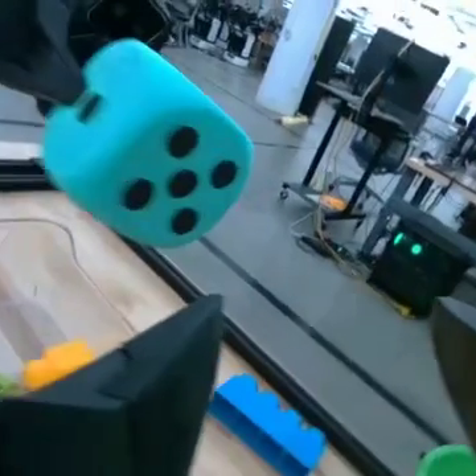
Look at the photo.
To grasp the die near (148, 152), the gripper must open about 9.6 cm.
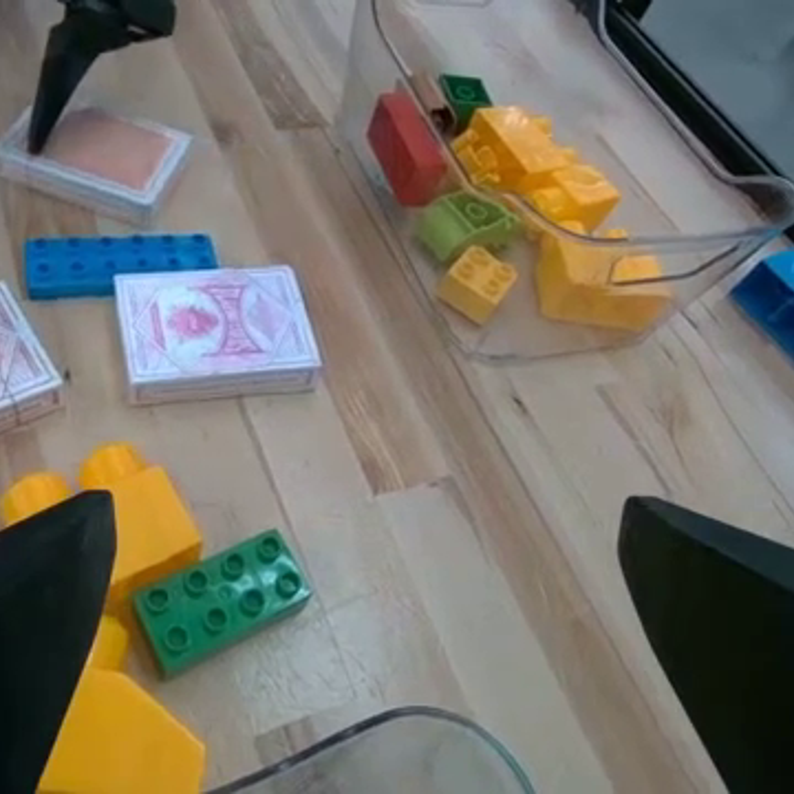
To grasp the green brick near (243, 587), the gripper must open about 3.3 cm.
